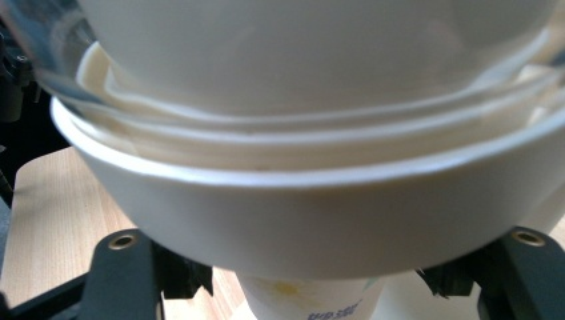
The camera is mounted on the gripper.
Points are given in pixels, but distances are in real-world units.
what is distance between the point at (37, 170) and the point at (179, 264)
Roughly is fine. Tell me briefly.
Looks like 402 mm.
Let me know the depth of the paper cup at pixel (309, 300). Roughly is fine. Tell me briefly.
About 72 mm from the camera.
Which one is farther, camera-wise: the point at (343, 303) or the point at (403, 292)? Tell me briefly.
I think the point at (403, 292).
